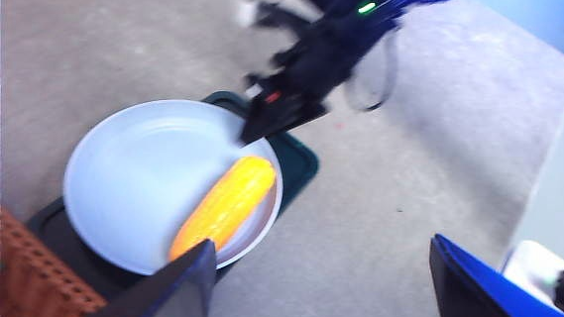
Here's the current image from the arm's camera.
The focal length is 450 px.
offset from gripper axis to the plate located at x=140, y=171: left 196 mm, then down 127 mm
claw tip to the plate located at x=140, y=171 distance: 405 mm
